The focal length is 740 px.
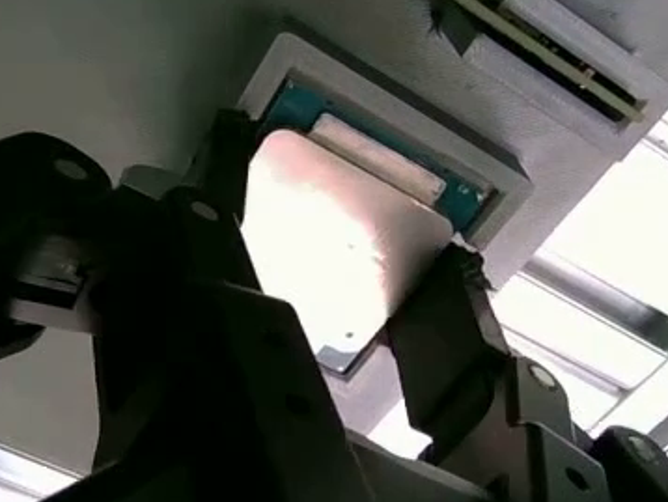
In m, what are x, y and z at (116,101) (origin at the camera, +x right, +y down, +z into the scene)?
(-0.044, -0.030, 0.147)

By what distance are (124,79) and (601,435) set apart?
4.22 inches

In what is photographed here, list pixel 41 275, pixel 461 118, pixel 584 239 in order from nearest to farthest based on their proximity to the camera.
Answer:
pixel 41 275
pixel 461 118
pixel 584 239

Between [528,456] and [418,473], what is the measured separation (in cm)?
1.6

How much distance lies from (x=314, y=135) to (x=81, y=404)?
0.330ft

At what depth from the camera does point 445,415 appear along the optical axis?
0.13 meters

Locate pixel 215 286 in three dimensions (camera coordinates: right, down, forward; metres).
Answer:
(-0.014, 0.004, 0.090)

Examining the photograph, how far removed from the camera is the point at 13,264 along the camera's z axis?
95mm

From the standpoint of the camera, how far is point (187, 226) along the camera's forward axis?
4.04 inches

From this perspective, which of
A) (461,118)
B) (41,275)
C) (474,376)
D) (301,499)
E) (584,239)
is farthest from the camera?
(584,239)

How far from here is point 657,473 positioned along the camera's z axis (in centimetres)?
10.5

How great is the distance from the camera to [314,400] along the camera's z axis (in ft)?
0.26

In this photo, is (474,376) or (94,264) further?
(474,376)

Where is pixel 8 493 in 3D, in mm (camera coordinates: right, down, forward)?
(-98, 73, 214)

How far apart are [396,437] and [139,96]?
0.11 metres

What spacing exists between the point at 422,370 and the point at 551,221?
0.05 m

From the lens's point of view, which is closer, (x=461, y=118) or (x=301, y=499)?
(x=301, y=499)

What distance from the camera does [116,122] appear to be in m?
0.15

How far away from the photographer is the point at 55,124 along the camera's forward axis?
14.9 cm

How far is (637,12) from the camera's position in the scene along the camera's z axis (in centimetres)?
14.2

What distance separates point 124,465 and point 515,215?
0.371 feet

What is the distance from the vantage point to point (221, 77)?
146 millimetres

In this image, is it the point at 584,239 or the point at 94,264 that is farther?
the point at 584,239
